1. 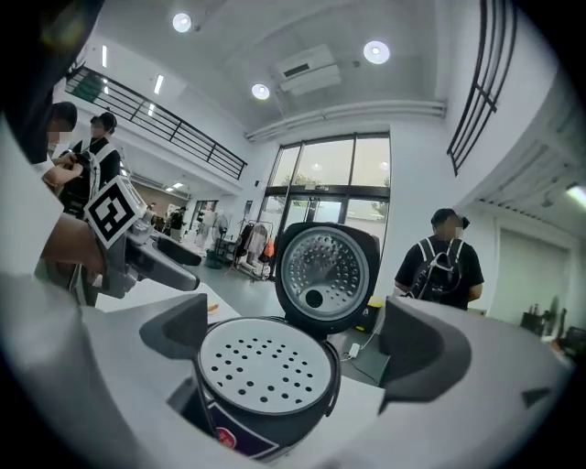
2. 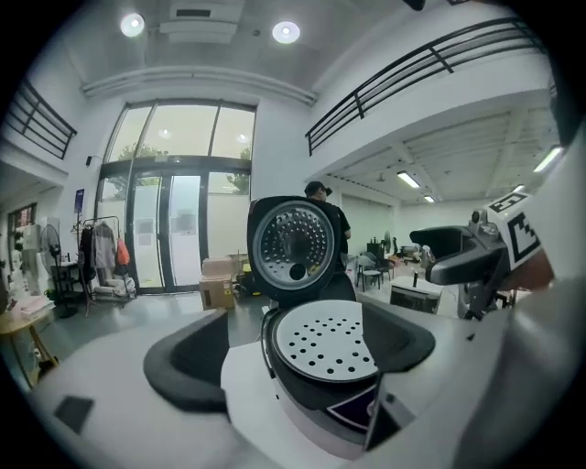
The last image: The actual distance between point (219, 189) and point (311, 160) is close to 6.8 ft.
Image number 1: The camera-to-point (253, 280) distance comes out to 10.8 ft.
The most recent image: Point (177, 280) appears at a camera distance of 7.1 ft.
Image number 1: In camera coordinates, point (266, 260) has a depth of 11.4 ft.
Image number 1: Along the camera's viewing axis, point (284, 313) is 6.9 ft out.
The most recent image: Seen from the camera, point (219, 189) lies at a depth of 8.3 ft.
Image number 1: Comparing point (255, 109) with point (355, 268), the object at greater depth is point (255, 109).
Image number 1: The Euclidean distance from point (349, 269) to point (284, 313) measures 7.3 ft.
